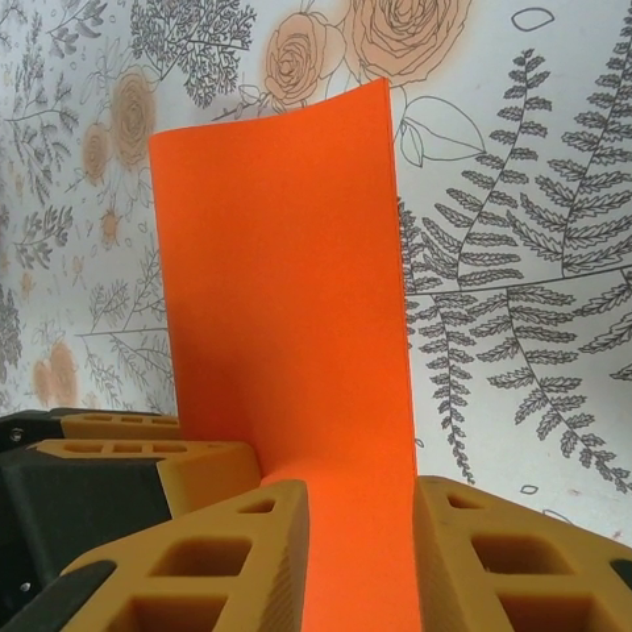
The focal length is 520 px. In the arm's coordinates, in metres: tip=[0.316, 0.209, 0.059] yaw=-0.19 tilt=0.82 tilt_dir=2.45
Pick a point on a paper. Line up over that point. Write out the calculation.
Paper: at (278, 263)
Spot straight below the gripper: (487, 440)
Gap right in the image ≈ -0.068 m
Gap up in the image ≈ 0.043 m
Image right, in the arm's axes = (cos(yaw), sin(yaw)) = (cos(-0.19), sin(-0.19)) = (0.982, -0.189)
Image up, in the arm's axes = (-sin(yaw), cos(yaw)) = (0.189, 0.982)
Move = gap right × image right + gap up × image up = -0.068 × (0.982, -0.189) + 0.043 × (0.189, 0.982) = (-0.059, 0.055) m
Target = tip + move = (0.316, 0.209) + (-0.059, 0.055) = (0.257, 0.264) m
Distance to move = √((-0.059)² + 0.055²) = 0.081 m
Lined up before the move (within 0.02 m)? 0.081 ≥ 0.02, so no
